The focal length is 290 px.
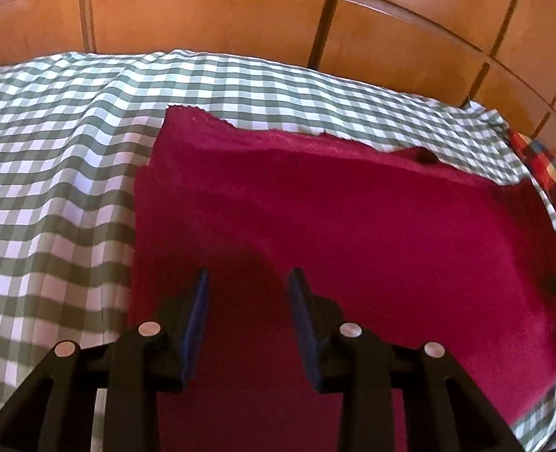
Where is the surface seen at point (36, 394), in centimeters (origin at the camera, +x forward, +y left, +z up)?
(4.4, 5.9, -4.5)

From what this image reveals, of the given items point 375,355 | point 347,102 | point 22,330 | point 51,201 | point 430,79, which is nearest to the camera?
point 375,355

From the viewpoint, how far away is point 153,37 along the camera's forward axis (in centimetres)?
35.7

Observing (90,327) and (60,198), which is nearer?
(90,327)

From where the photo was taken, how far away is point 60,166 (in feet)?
0.580

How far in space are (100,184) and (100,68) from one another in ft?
0.728

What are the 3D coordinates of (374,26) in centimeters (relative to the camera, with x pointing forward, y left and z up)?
(38.5, -17.7, 33.3)

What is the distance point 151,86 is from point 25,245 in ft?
0.726

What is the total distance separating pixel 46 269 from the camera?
0.130m

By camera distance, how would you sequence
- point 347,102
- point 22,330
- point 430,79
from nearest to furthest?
1. point 22,330
2. point 347,102
3. point 430,79

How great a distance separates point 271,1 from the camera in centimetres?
34.1

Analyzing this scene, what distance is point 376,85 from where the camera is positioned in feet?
1.579

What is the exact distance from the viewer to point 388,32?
15.52 inches

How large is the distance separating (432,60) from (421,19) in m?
0.094

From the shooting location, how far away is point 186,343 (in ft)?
0.249

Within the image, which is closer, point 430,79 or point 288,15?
point 288,15

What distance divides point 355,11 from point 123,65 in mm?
370

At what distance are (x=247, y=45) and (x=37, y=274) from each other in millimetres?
437

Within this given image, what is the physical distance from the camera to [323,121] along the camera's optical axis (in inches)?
11.47

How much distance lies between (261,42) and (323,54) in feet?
0.357

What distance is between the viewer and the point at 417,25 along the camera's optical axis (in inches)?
14.94

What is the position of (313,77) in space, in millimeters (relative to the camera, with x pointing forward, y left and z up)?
(358, -54, 203)
